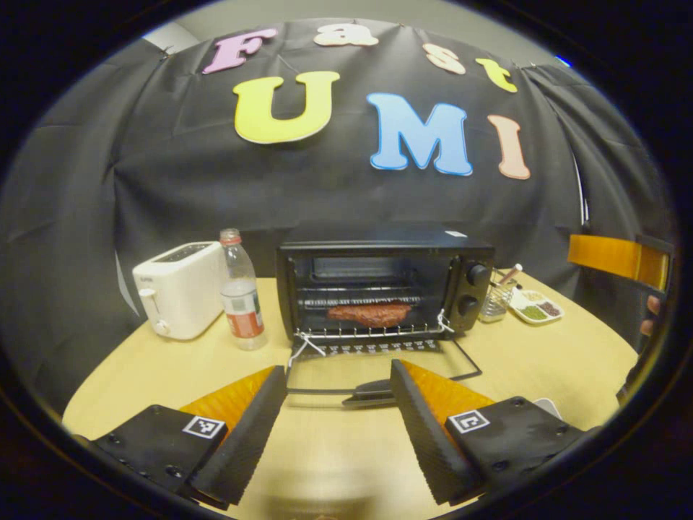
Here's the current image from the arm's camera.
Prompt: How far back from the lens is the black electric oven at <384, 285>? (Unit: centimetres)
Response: The black electric oven at <384, 285> has a depth from the camera of 51.0cm.

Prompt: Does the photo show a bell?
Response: nope

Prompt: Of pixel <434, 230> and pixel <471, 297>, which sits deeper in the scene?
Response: Comparing how far pixel <434, 230> and pixel <471, 297> are from the camera, the farther is pixel <434, 230>.

